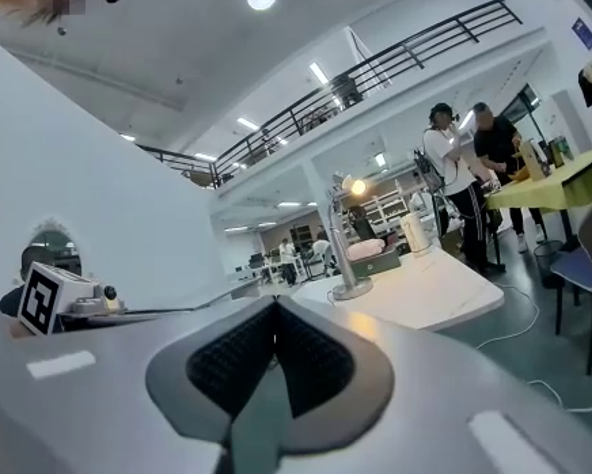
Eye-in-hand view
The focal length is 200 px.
In this image, the depth of the spot at pixel <264, 262> is roughly 775 centimetres.
From the camera's viewpoint, the farther of the spot at pixel <380, 135> and the spot at pixel <97, 194> is the spot at pixel <380, 135>.
The scene depth at the spot at pixel <327, 101> is 362 centimetres.
The scene depth at the spot at pixel <131, 287> is 149 centimetres.
In the comparison between the spot at pixel <226, 35> and the spot at pixel <319, 291>, the closer to the camera is the spot at pixel <319, 291>.
